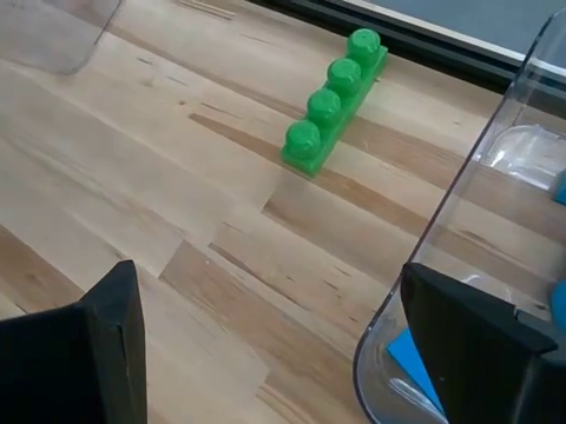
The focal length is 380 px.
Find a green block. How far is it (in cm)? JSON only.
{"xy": [313, 136], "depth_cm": 29.1}
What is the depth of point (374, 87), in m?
0.334
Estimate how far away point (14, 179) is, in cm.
37.5
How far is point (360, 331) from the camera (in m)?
0.276
